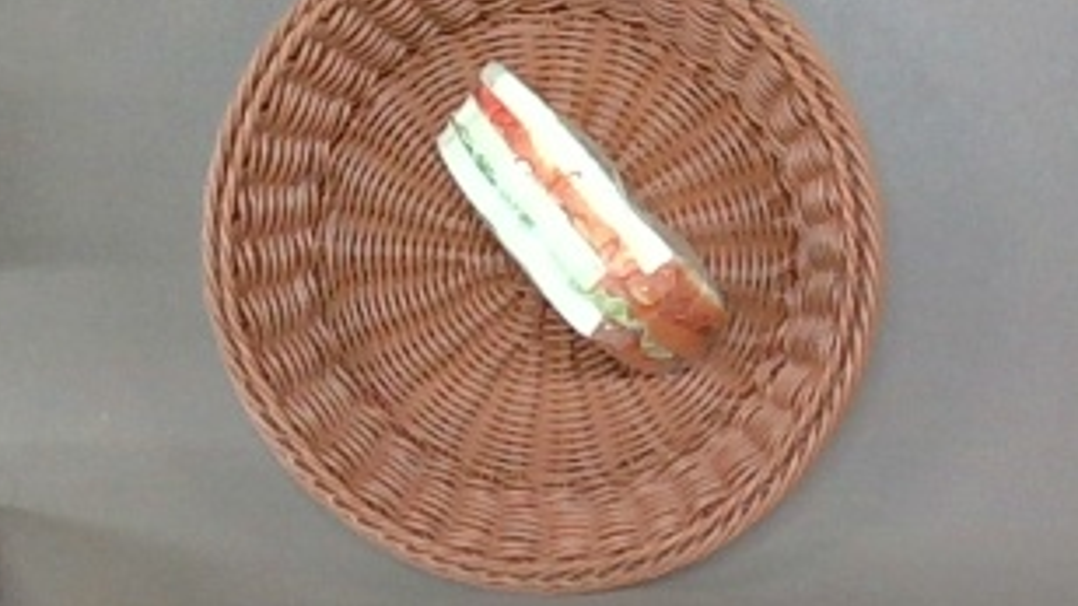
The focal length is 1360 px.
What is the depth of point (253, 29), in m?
0.615
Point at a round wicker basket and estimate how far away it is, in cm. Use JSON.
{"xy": [323, 394], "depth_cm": 62.5}
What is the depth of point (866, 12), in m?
0.616
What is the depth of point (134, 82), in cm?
61.9
